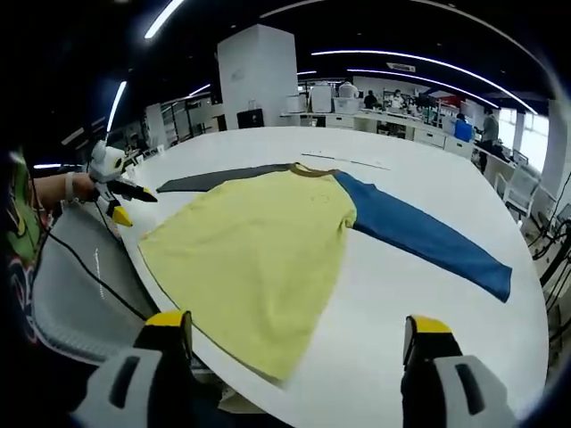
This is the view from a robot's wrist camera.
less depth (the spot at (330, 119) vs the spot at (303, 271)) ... spot at (303, 271)
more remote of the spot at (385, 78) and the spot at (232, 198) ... spot at (385, 78)
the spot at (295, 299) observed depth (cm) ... 19.0
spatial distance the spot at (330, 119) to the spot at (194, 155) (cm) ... 189.1
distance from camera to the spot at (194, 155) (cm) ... 82.8
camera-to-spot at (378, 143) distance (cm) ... 73.5
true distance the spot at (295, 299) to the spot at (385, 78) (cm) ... 637.6
